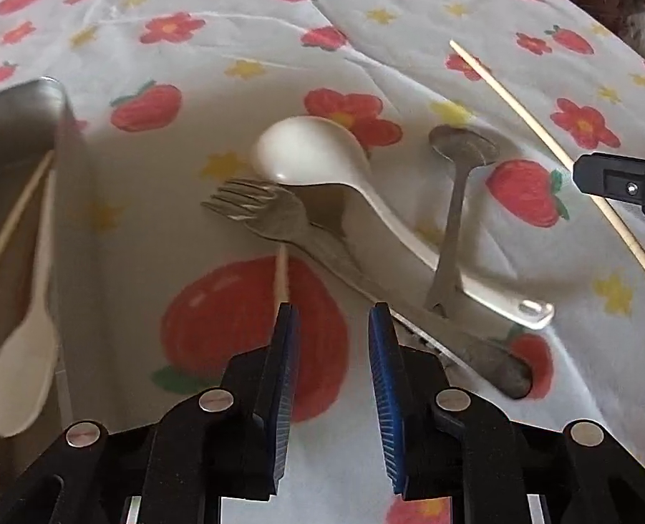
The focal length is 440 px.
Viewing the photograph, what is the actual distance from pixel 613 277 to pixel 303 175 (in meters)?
0.17

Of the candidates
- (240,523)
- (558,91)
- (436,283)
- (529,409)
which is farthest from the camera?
(558,91)

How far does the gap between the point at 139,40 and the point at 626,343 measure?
391 millimetres

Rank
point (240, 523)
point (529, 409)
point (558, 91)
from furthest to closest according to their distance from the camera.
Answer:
point (558, 91) > point (529, 409) > point (240, 523)

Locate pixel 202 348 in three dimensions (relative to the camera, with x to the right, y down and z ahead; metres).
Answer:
(-0.050, 0.037, 0.177)

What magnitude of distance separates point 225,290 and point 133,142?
117mm

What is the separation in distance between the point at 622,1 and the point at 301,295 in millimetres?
1344

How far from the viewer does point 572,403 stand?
0.541 ft

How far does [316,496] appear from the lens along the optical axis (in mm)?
147

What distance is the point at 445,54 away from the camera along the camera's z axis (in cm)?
29.9

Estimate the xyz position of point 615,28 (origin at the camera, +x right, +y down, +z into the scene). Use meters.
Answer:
(0.885, -0.671, 0.967)

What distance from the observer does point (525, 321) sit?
183 millimetres

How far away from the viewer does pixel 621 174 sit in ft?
0.52

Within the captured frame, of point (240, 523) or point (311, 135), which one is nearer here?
point (240, 523)

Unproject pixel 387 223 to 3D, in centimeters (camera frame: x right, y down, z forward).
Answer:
(3.1, -1.8, 20.5)

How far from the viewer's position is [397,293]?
19.3 centimetres

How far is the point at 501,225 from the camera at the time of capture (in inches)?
8.47

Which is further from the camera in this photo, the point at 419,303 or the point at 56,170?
the point at 419,303

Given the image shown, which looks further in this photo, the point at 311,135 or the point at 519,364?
the point at 311,135

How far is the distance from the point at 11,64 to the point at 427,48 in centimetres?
36.1

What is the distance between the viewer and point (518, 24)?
0.34 m

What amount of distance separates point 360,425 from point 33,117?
0.23 metres

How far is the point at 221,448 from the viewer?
7.6 cm
